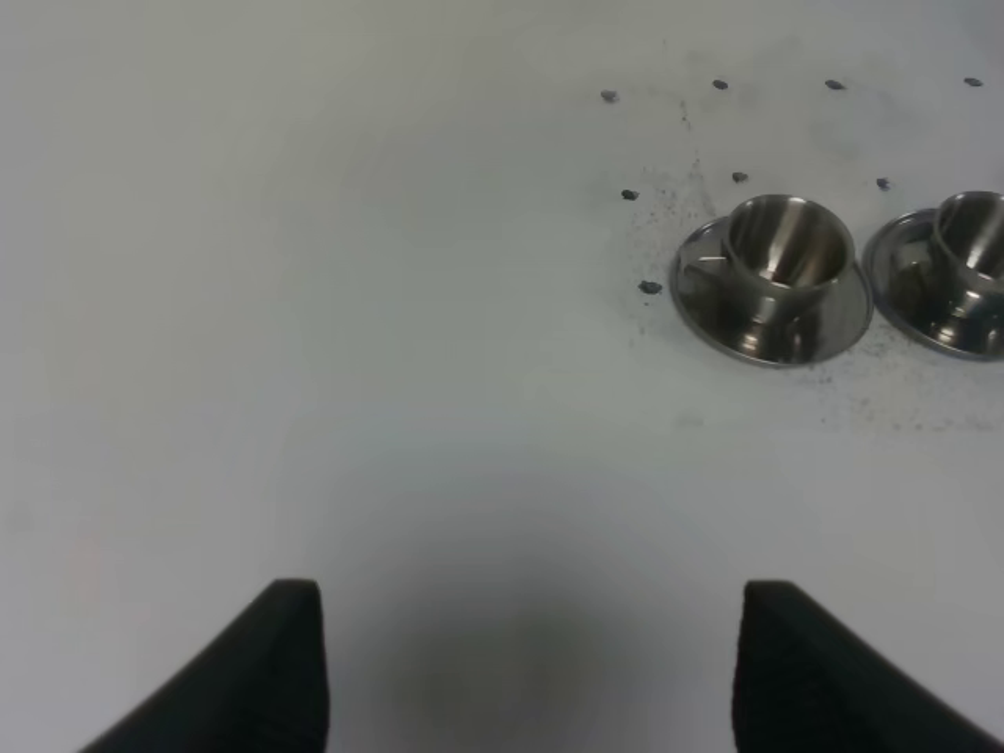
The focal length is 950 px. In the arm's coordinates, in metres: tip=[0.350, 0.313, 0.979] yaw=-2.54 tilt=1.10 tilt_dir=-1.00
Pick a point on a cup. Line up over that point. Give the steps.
Cup: pixel (786, 247)
Spot straight below the gripper: below the image
Error right in the image ~ 0.140 m
Error up in the image ~ 0.280 m
Image right, in the arm's axes = (cos(yaw), sin(yaw)) = (cos(-2.54), sin(-2.54)) = (-0.824, -0.566)
Image up, in the arm's axes = (-sin(yaw), cos(yaw)) = (0.566, -0.824)
Move = error right * image right + error up * image up = 0.140 * (-0.824, -0.566) + 0.280 * (0.566, -0.824) = (0.043, -0.310) m
Target = tip + move = (0.350, 0.313) + (0.043, -0.310) = (0.393, 0.003) m
Length of the move = sqrt(0.043**2 + (-0.310)**2) = 0.313 m
Lined up before the move (within 0.02 m)? 0.313 >= 0.02, so no
